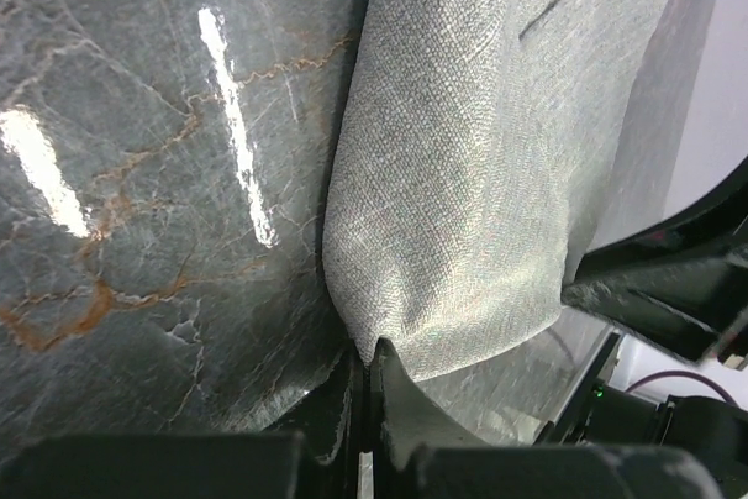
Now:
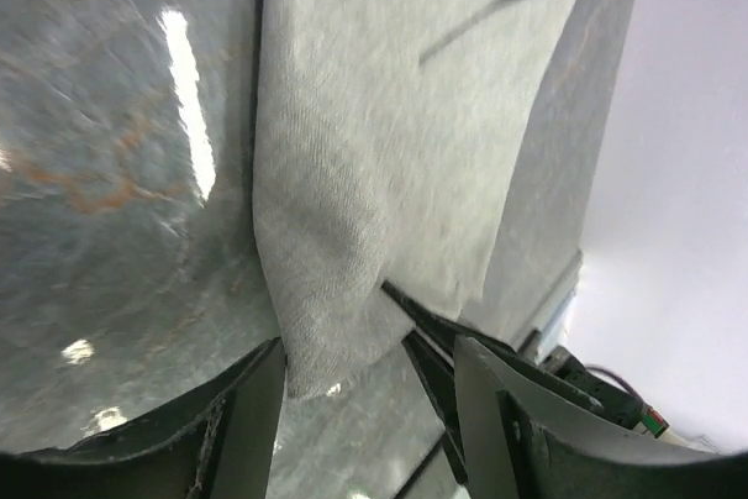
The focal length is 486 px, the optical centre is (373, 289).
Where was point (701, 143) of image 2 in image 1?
out of view
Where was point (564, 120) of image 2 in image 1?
[651, 98]
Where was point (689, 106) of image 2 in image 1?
out of view
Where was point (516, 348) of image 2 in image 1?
[595, 358]
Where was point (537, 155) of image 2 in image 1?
[623, 143]
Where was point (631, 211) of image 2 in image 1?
hidden
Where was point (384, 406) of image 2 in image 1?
hidden
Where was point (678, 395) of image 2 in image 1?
out of view
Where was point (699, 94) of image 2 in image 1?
out of view
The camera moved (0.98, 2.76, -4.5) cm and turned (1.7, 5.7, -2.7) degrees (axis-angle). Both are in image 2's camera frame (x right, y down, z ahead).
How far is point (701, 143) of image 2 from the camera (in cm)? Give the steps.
In image 1: out of view, so can't triangulate
Estimated depth ≈ 59.1 cm
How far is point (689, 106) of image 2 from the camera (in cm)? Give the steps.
In image 1: out of view, so can't triangulate
Estimated depth ≈ 57.9 cm
